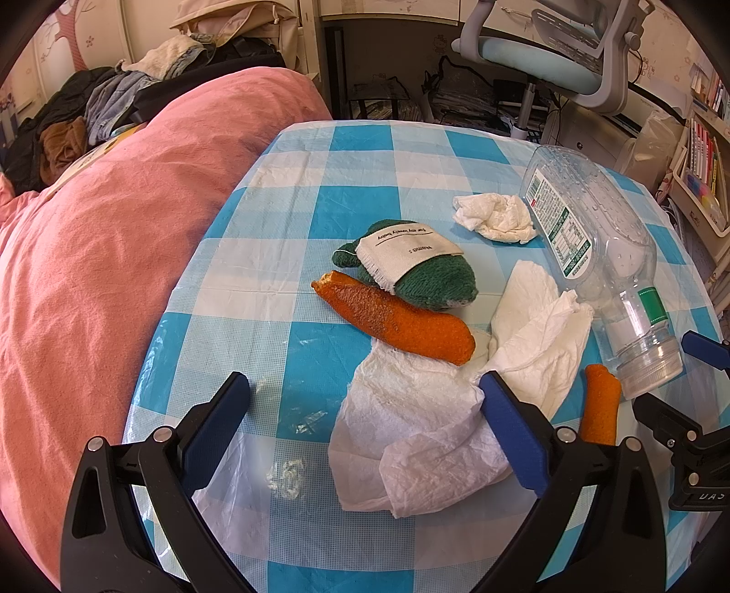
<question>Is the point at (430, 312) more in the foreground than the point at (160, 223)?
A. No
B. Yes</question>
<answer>B.</answer>
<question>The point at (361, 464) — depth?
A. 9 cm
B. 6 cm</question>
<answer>A.</answer>
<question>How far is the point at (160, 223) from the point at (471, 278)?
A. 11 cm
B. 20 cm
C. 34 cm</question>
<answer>B.</answer>
